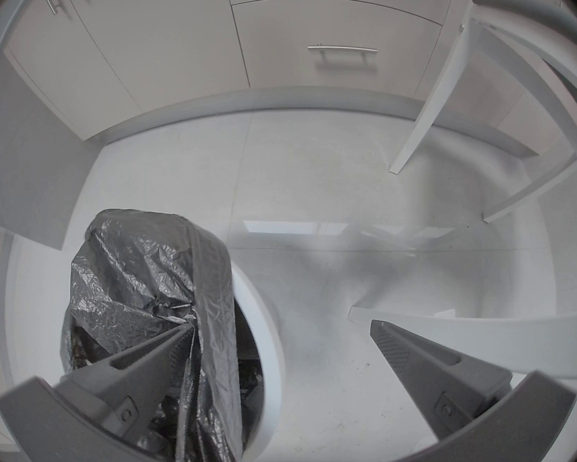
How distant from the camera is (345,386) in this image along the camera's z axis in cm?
27.4

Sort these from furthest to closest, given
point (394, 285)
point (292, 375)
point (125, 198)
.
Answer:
1. point (125, 198)
2. point (394, 285)
3. point (292, 375)

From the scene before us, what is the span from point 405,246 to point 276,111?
546 mm

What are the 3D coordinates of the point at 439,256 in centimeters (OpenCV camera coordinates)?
(35.4, 5.7, 34.7)

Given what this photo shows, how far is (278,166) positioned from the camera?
1.470 ft

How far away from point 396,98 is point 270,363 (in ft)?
2.166

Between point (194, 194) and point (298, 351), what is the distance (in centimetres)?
44.2

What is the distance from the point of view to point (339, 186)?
419mm

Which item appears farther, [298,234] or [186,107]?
[186,107]

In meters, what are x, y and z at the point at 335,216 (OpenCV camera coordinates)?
(0.104, -0.032, 0.394)

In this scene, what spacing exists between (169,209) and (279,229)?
0.999 ft

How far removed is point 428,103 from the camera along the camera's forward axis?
9.08 inches

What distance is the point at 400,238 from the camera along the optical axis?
368 mm

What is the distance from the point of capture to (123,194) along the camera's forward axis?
1.500 ft

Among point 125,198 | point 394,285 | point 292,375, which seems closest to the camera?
point 292,375

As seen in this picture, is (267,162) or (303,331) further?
(267,162)

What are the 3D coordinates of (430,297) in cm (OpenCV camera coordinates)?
(31.1, 14.2, 32.1)

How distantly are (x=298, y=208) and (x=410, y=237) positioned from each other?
0.266m

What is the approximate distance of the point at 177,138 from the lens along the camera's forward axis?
1.702 ft

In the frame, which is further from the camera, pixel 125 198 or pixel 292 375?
pixel 125 198

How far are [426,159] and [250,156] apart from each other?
20.01 inches

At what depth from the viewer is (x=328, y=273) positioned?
35.4 centimetres

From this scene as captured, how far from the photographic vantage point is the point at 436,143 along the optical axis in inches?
17.94
